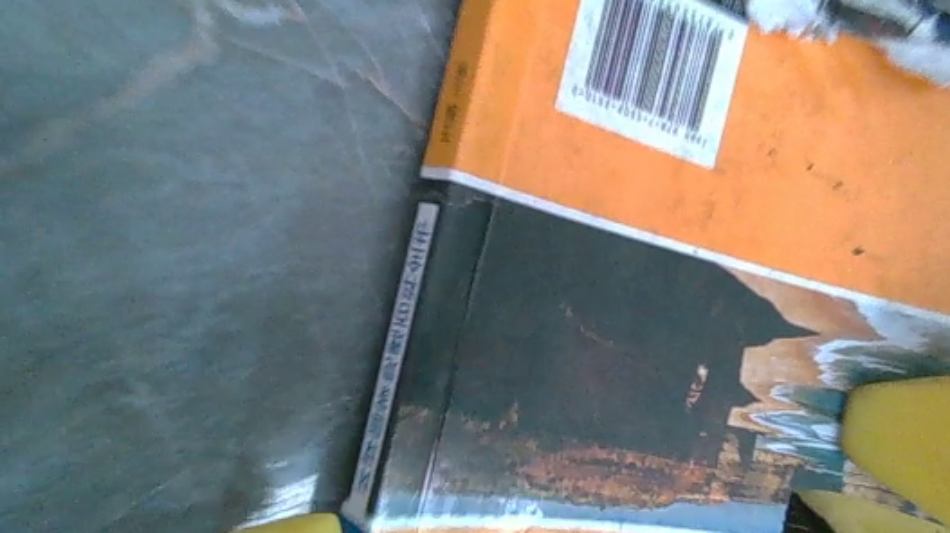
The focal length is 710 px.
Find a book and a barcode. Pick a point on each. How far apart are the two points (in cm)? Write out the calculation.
Book: at (696, 222), depth ≈ 12.3 cm
Barcode: at (657, 49), depth ≈ 11.6 cm
Gap across the image ≈ 2.9 cm
Depth gap = 12.3 − 11.6 = 0.7 cm
Distance = √(gap across the image² + depth gap²) = √(2.9² + 0.7²) = 3.0 cm
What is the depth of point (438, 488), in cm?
10.7
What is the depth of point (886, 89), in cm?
13.4
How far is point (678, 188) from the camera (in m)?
0.12
